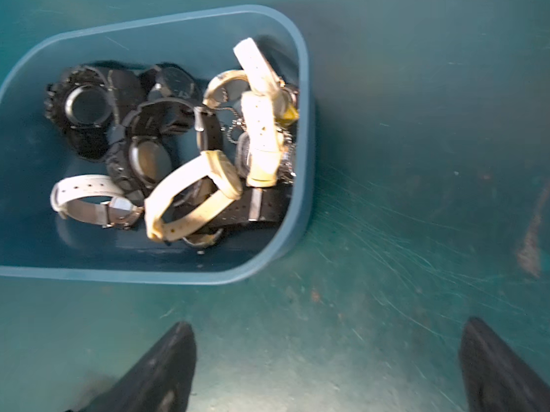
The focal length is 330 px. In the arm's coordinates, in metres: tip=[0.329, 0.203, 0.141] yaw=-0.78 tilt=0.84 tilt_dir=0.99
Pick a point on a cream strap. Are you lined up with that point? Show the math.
Cream strap: at (212, 166)
Spot straight below the gripper: (361, 321)
Error right in the image ≈ -0.085 m
Error up in the image ≈ 0.085 m
Image right, in the arm's axes = (cos(yaw), sin(yaw)) = (cos(-0.78), sin(-0.78)) = (0.711, -0.703)
Image up, in the arm's axes = (-sin(yaw), cos(yaw)) = (0.703, 0.711)
Move = error right × image right + error up × image up = -0.085 × (0.711, -0.703) + 0.085 × (0.703, 0.711) = (-0.001, 0.120) m
Goal = tip + move = (0.329, 0.203) + (-0.001, 0.120) = (0.328, 0.323) m
Distance to move = √((-0.001)² + 0.120²) = 0.120 m
Lined up (within 0.02 m)? 0.120 ≥ 0.02, so no
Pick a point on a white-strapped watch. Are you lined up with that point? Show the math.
White-strapped watch: at (114, 213)
Spot straight below the gripper: (361, 321)
Error right in the image ≈ -0.181 m
Error up in the image ≈ 0.067 m
Image right, in the arm's axes = (cos(yaw), sin(yaw)) = (cos(-0.78), sin(-0.78)) = (0.711, -0.703)
Image up, in the arm's axes = (-sin(yaw), cos(yaw)) = (0.703, 0.711)
Move = error right × image right + error up × image up = -0.181 × (0.711, -0.703) + 0.067 × (0.703, 0.711) = (-0.082, 0.175) m
Goal = tip + move = (0.329, 0.203) + (-0.082, 0.175) = (0.247, 0.378) m
Distance to move = √((-0.082)² + 0.175²) = 0.193 m
Lined up (within 0.02 m)? 0.193 ≥ 0.02, so no
